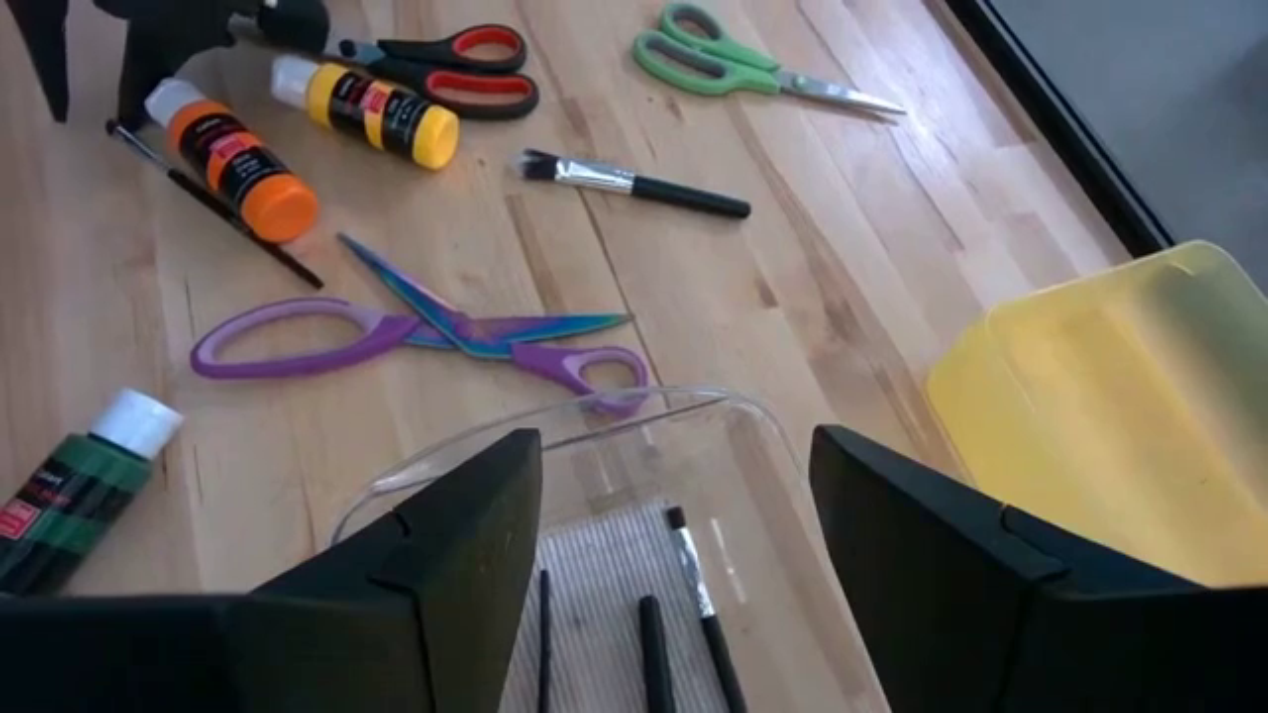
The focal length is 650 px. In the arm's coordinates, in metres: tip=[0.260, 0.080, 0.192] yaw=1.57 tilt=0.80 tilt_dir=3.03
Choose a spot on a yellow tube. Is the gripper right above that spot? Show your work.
Yellow tube: at (365, 103)
Where the gripper would land: (604, 583)
Error right in the picture ≈ -0.136 m
Error up in the picture ≈ 0.236 m
Picture right, in the arm's axes = (cos(yaw), sin(yaw)) = (cos(1.57), sin(1.57)) = (0.001, 1.000)
Picture up, in the arm's axes = (-sin(yaw), cos(yaw)) = (-1.000, 0.001)
Move = error right · picture right + error up · picture up = -0.136 · (0.001, 1.000) + 0.236 · (-1.000, 0.001) = (-0.236, -0.136) m
Goal = tip + move = (0.260, 0.080) + (-0.236, -0.136) = (0.024, -0.056) m
Length of the move = √((-0.236)² + (-0.136)²) = 0.272 m
Lined up (within 0.02 m)? 0.272 ≥ 0.02, so no
